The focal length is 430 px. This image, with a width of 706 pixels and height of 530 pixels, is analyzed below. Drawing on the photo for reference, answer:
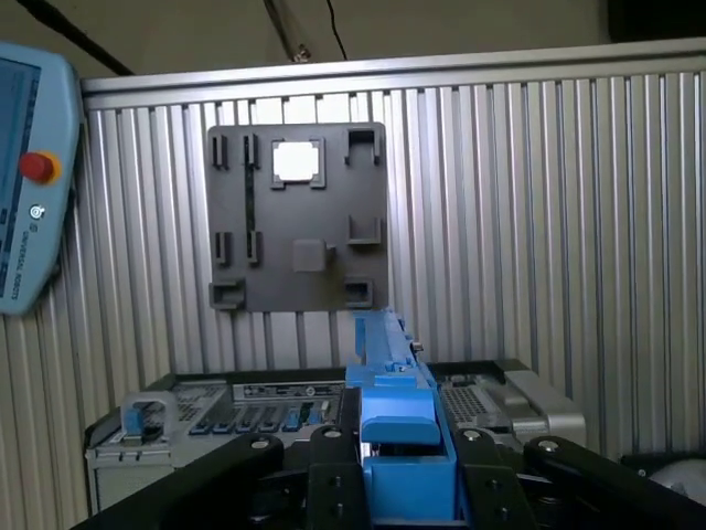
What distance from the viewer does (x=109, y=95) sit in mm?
508

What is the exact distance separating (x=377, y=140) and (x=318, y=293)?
0.187 m

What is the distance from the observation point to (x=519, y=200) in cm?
50.6

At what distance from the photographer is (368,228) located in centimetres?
50.2

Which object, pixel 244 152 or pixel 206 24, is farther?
pixel 206 24

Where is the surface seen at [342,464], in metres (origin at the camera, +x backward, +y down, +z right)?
(-0.087, 0.040, -0.003)

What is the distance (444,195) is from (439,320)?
14.7 cm

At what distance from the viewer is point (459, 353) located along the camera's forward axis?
0.516 m

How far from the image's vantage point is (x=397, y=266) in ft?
1.677

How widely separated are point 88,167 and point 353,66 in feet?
1.101

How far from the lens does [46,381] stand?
52.8 cm

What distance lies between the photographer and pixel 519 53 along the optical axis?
0.496 m

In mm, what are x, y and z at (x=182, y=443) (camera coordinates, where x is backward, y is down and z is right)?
(-356, 146, -144)

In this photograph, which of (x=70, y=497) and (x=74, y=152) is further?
(x=70, y=497)

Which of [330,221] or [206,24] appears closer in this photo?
[330,221]

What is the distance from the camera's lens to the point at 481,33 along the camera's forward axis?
129.3 cm

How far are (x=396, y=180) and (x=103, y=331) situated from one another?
1.306 ft
